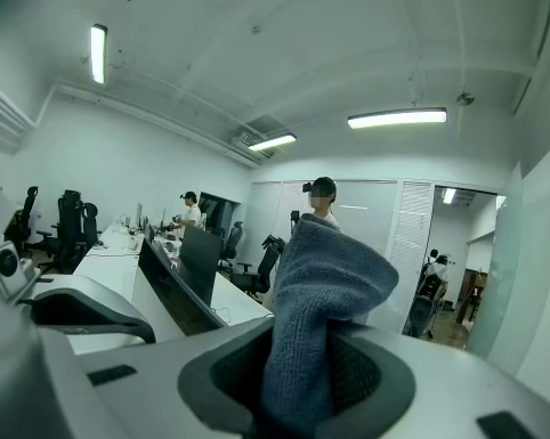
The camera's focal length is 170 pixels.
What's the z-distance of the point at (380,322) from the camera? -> 1.87m
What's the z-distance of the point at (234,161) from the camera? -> 4.50m
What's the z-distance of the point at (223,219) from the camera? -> 4.78m
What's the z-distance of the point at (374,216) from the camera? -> 2.28m
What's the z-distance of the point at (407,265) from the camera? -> 1.80m
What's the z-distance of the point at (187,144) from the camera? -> 3.65m
